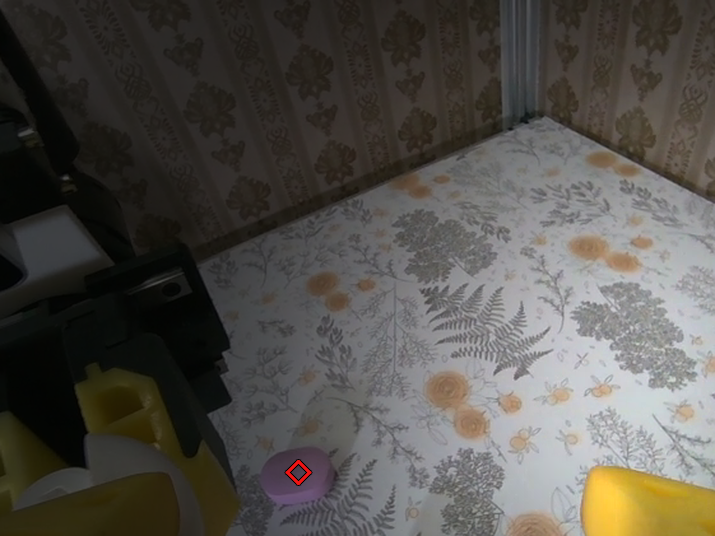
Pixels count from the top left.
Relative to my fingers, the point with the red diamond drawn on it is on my left.
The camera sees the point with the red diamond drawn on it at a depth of 0.403 m.
